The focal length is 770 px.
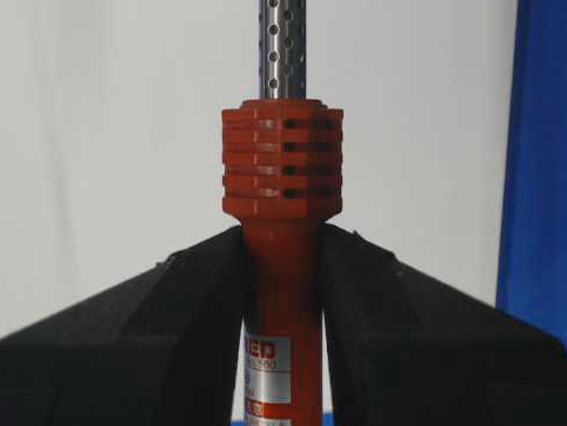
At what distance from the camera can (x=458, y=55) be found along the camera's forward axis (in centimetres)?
30.5

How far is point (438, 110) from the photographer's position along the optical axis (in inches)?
12.25

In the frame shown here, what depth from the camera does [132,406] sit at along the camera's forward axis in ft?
0.24

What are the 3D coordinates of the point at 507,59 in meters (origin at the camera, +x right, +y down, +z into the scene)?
(0.090, -0.062, 0.307)

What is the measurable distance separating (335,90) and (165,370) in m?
0.24

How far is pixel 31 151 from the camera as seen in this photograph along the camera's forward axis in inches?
11.75

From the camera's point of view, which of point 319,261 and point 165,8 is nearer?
point 319,261

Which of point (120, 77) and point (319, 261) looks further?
point (120, 77)

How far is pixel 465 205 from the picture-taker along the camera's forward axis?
0.33m

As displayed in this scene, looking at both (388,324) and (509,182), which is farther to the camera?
(509,182)

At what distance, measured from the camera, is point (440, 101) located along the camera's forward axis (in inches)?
12.21

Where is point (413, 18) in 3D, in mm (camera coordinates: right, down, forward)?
(51, -76, 298)

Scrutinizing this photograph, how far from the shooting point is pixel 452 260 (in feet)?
1.10

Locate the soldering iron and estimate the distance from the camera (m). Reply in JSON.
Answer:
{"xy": [281, 188], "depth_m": 0.145}

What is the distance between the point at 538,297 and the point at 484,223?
1.87 inches

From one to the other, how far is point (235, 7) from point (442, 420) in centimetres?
24.0

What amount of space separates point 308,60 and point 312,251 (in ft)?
0.53

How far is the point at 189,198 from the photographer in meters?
0.31
